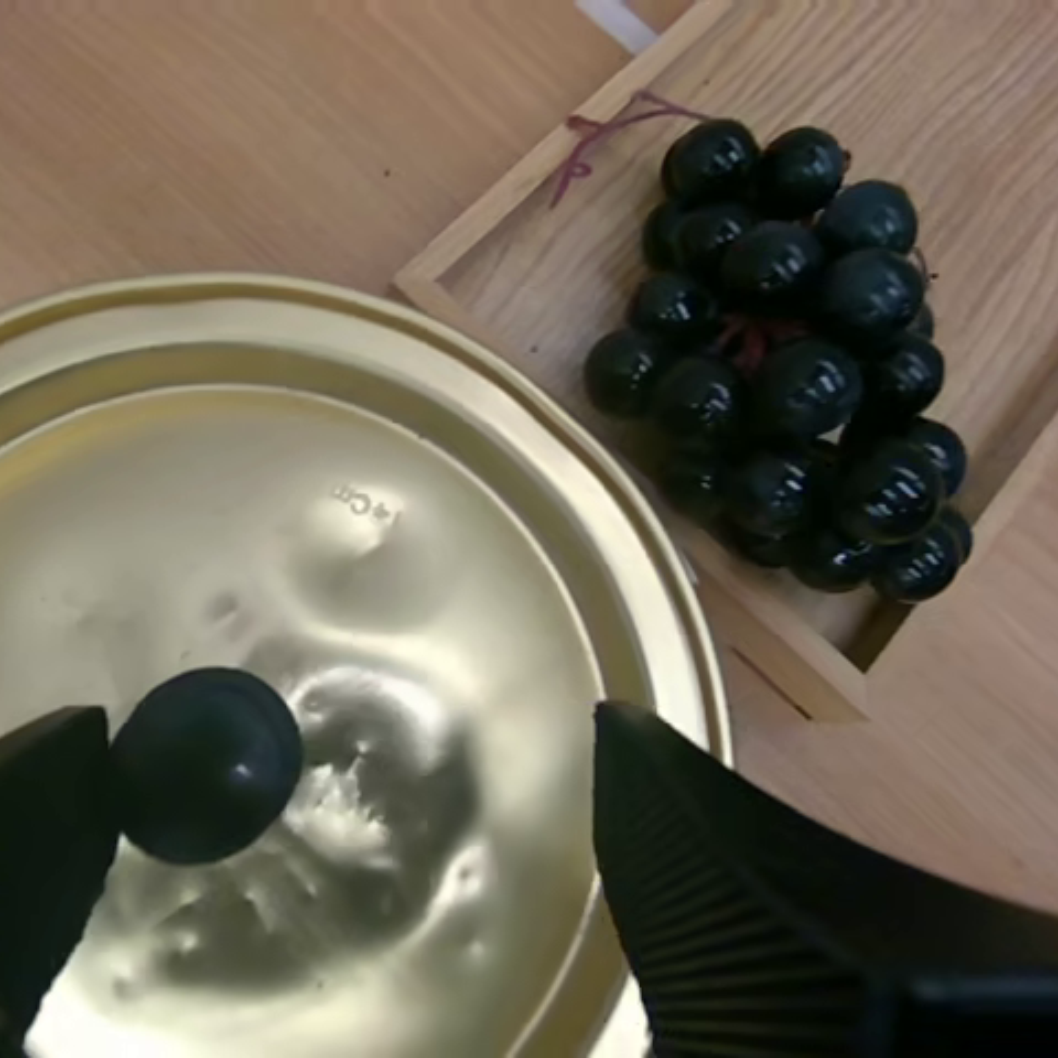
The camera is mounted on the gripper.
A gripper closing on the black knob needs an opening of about 0.027 m.
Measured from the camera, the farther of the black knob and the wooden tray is the wooden tray.
